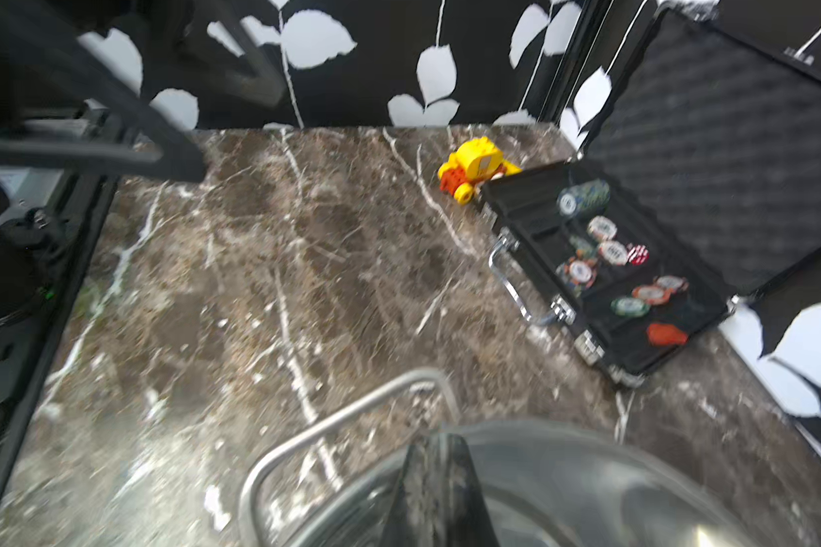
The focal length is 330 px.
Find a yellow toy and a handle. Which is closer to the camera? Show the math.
Yellow toy: pixel (475, 164), depth: about 46.5 cm
Handle: pixel (505, 243), depth: about 42.2 cm
Depths: 42.2 < 46.5
Closer: handle
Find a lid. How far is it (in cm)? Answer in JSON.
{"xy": [760, 160], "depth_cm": 36.3}
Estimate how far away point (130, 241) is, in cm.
37.3
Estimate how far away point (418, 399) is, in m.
0.322
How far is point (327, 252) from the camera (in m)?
0.405
